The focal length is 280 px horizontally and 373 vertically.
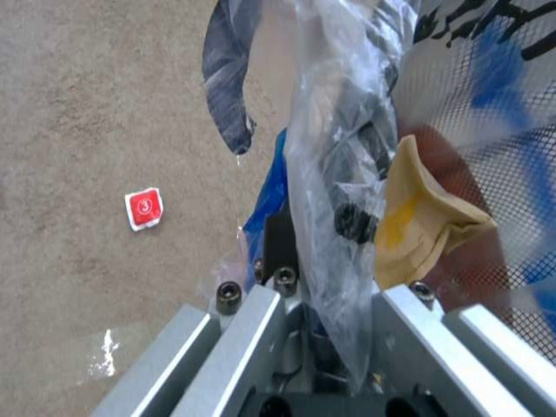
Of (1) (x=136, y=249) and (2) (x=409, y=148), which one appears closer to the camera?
(2) (x=409, y=148)

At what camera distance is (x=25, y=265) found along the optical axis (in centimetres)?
35.0

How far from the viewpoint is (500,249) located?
186 millimetres

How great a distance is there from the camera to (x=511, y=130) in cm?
17.0

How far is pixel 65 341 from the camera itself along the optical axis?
34.0cm

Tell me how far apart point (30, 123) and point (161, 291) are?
0.865 ft

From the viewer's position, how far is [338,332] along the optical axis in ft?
0.28

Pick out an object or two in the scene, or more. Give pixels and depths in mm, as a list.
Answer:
- small red square packet (144,208): 407 mm

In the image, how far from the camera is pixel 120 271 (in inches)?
14.94

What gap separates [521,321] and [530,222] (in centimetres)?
4.8

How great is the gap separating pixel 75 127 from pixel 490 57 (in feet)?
1.62

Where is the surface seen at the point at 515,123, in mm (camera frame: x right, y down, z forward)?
(142, -38, 168)

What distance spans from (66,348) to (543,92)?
475 mm

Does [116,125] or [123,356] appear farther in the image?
[116,125]

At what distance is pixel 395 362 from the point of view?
0.08 meters

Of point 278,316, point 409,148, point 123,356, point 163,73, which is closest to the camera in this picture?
point 278,316

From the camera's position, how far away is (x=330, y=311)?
0.279 feet

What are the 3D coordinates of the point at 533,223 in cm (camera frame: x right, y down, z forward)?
(16.0, 0.8, 17.5)
